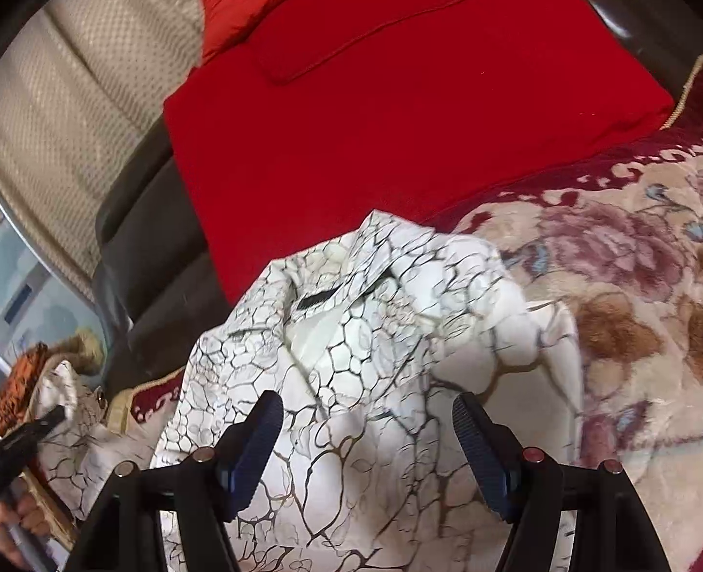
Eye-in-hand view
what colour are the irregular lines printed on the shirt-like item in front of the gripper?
Dark brown to black

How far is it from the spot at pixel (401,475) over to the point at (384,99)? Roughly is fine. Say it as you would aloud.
eighteen inches

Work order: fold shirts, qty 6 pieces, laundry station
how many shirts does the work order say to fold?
The work order says to fold 6 pieces.

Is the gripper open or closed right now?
It's open, with a wide gap between the two fingers.

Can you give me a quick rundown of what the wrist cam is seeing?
A white collared garment with a dark crackle-like pattern is lying on a floral blanket, with a large red piece of fabric behind it. Two dark gripper fingers reach in from the bottom edge. At the lower left there's part of a hand, another dark device and more patterned cloth.

